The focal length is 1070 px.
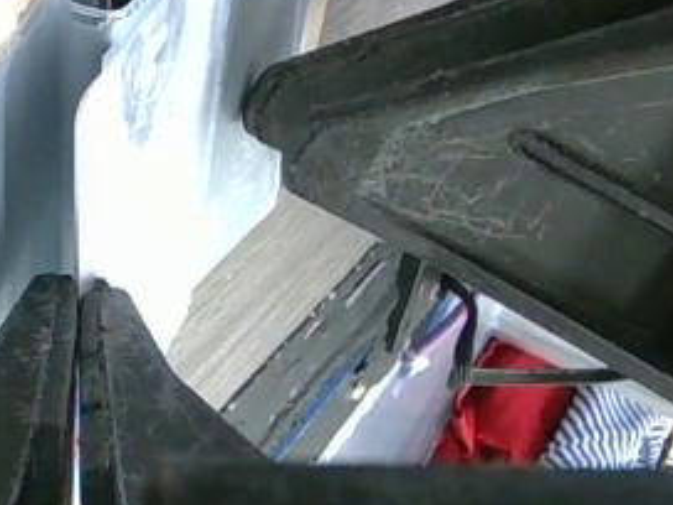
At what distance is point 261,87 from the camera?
7.49 inches

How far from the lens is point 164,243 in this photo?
7.05 inches

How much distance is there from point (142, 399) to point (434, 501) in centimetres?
6.5

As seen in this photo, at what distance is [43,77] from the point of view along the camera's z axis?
0.439ft

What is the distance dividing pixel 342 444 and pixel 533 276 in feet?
1.08

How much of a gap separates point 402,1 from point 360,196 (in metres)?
0.14

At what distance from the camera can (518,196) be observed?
0.18 m

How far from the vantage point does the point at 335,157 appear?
169 millimetres

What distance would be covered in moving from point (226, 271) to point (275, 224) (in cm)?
2.5

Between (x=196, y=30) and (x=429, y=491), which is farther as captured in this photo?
(x=196, y=30)

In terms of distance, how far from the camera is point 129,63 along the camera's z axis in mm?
144

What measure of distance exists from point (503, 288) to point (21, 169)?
3.30 inches

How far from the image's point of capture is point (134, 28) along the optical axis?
0.14 meters

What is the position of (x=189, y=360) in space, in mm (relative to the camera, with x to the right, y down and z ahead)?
(-37, 27, 267)

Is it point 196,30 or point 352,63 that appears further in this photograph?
point 352,63

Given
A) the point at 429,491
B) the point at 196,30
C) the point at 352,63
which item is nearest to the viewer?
the point at 429,491

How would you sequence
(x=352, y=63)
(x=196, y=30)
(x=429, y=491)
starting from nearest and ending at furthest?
1. (x=429, y=491)
2. (x=196, y=30)
3. (x=352, y=63)

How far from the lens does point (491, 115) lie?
0.561 feet

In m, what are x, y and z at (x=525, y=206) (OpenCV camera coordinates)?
(0.029, -0.008, 0.180)

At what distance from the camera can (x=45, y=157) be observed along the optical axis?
0.14 m

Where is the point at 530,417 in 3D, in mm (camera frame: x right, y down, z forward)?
(143, 125, 895)
